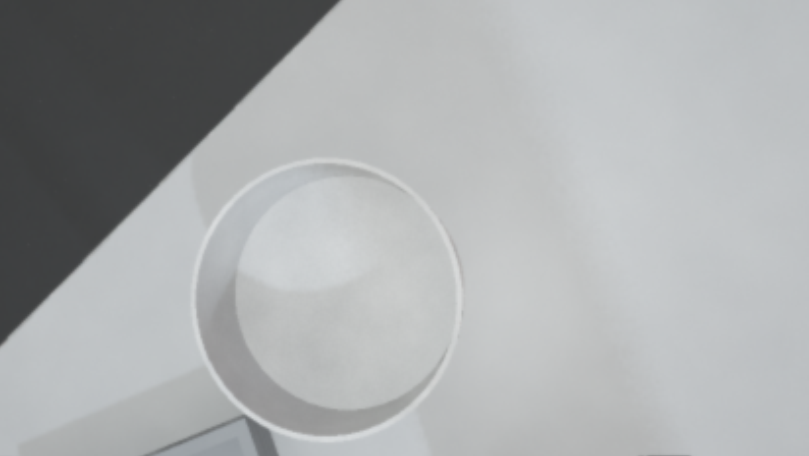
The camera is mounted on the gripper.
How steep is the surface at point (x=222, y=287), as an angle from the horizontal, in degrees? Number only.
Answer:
90
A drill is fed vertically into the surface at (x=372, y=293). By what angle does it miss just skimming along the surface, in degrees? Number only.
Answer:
90
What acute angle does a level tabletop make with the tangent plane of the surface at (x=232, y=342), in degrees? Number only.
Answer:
89
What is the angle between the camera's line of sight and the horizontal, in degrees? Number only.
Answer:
82
